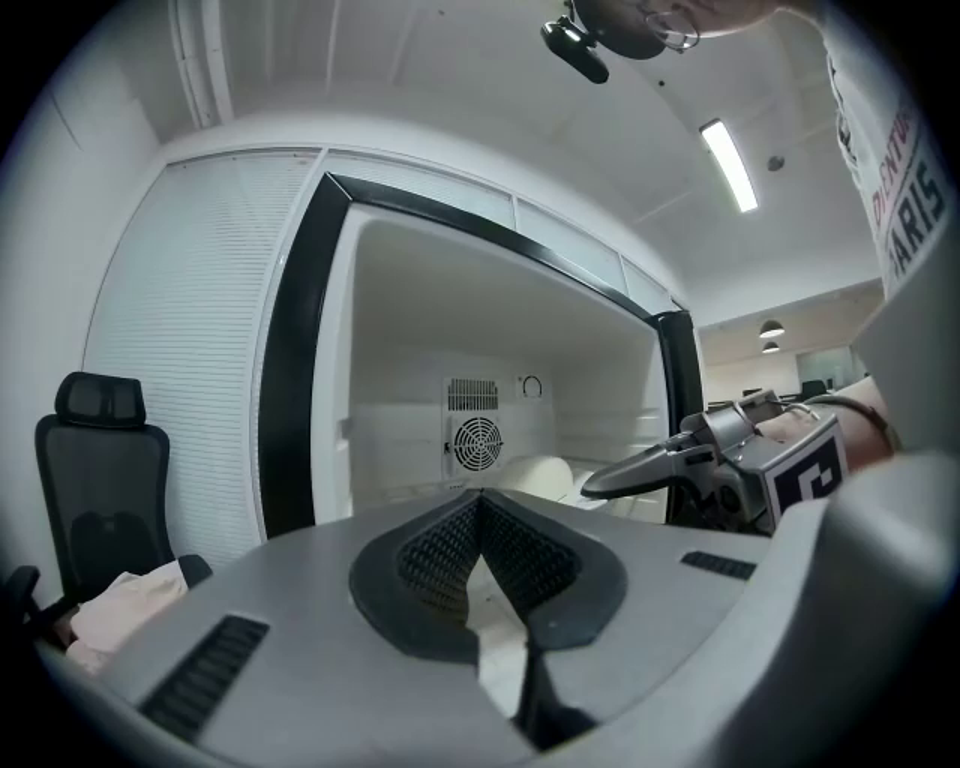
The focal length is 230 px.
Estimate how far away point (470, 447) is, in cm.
31.9
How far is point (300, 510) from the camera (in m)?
0.066
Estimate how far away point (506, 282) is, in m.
0.161
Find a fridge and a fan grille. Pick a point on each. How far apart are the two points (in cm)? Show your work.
Fridge: at (302, 375), depth ≈ 7.4 cm
Fan grille: at (476, 440), depth ≈ 32.5 cm
Gap in the image plane ≈ 10.9 cm
Depth gap = 32.5 − 7.4 = 25.1 cm
Total distance = √(gap in the image plane² + depth gap²) = √(10.9² + 25.1²) = 27.4 cm
